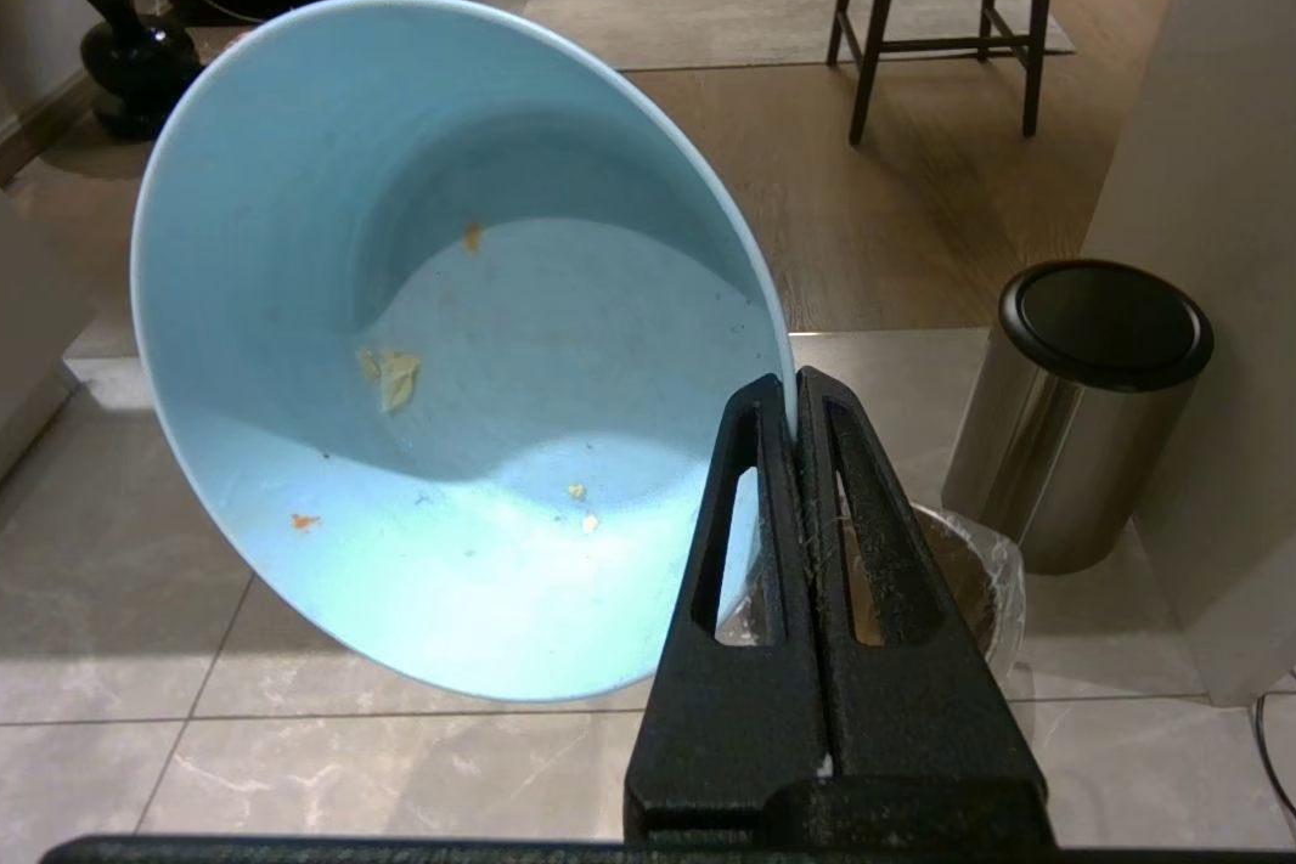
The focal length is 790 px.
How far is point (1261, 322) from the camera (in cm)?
73.5
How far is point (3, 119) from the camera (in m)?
1.695
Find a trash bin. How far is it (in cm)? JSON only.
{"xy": [1099, 343], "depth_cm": 77.5}
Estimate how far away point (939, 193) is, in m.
1.613
